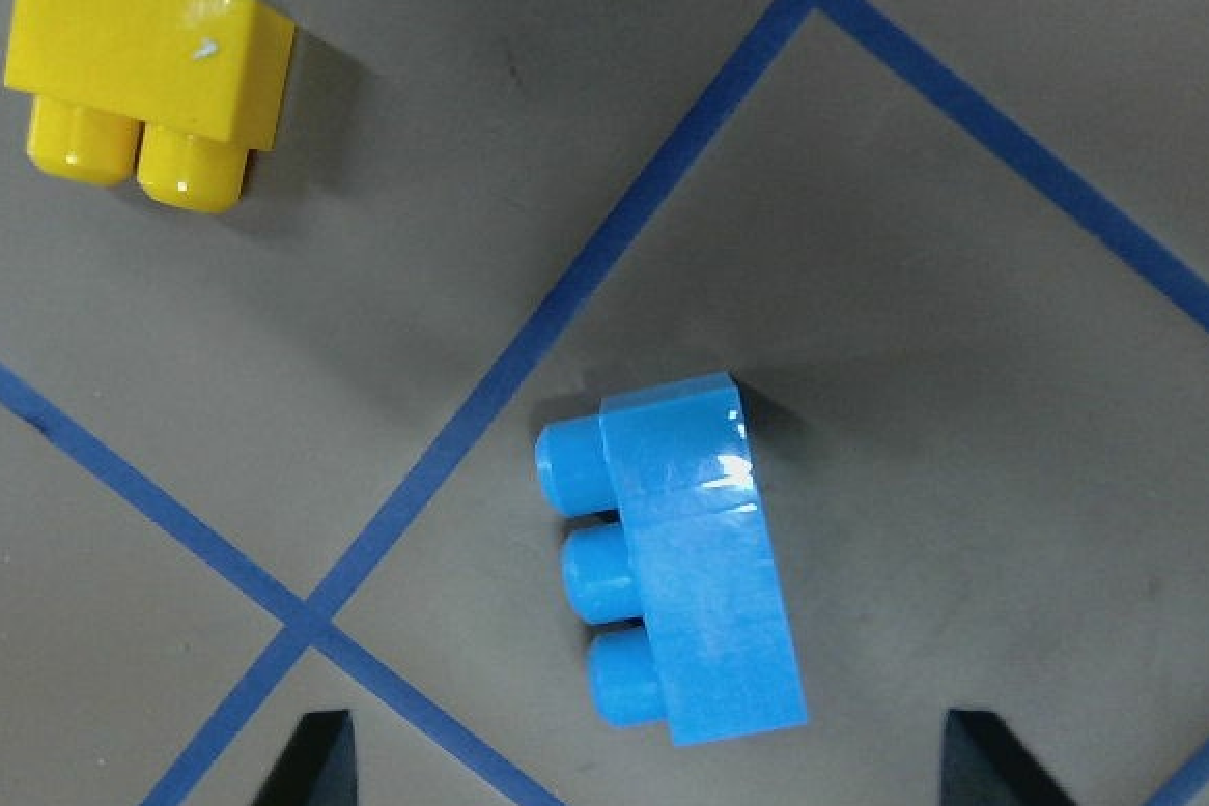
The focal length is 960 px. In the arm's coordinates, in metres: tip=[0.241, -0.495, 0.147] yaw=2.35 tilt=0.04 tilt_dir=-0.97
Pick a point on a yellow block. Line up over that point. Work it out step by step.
Yellow block: pixel (121, 48)
Where the gripper would land: (643, 566)
Offset right in the image ≈ -0.131 m
Offset up in the image ≈ 0.135 m
Image right, in the arm's axes = (cos(yaw), sin(yaw)) = (cos(2.35), sin(2.35)) = (-0.703, 0.711)
Image up, in the arm's axes = (-sin(yaw), cos(yaw)) = (-0.711, -0.703)
Move = offset right × image right + offset up × image up = -0.131 × (-0.703, 0.711) + 0.135 × (-0.711, -0.703) = (-0.004, -0.188) m
Target = tip + move = (0.241, -0.495) + (-0.004, -0.188) = (0.237, -0.683) m
Distance to move = √((-0.004)² + (-0.188)²) = 0.188 m
Lined up to begin with (within 0.02 m)? 0.188 ≥ 0.02, so no
